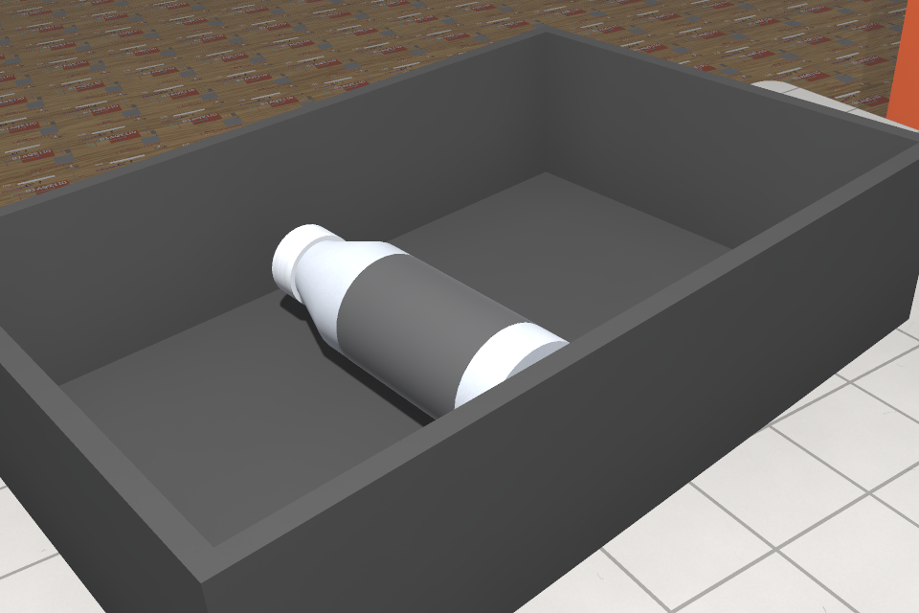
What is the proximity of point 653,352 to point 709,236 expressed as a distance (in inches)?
7.35

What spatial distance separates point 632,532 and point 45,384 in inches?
6.86

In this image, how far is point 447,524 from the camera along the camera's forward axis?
26.0 cm

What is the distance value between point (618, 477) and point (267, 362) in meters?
0.154

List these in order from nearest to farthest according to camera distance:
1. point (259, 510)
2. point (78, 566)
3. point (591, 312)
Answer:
1. point (78, 566)
2. point (259, 510)
3. point (591, 312)

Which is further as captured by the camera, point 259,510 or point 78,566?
point 259,510

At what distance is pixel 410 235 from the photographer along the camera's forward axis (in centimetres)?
48.3

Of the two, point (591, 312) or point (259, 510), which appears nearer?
point (259, 510)

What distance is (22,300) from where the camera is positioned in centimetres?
37.1

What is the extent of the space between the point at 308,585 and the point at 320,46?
287.2cm

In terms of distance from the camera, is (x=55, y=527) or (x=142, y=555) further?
(x=55, y=527)

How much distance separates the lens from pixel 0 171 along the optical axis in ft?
7.654

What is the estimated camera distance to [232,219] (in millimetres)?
418

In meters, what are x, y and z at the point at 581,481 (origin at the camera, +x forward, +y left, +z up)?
(0.295, -0.034, -0.049)

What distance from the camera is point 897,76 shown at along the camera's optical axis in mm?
690

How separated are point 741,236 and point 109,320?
0.261 m

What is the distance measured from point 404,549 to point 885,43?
9.484ft

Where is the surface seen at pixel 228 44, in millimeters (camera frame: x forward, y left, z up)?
(3018, 662, 749)

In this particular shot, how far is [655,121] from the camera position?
465mm

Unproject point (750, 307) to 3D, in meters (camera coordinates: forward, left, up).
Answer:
(0.322, -0.089, 0.000)

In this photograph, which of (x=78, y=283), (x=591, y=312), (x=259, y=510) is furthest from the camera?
(x=591, y=312)

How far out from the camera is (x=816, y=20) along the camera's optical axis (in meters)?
2.982

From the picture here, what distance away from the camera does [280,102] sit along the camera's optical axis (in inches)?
103.17
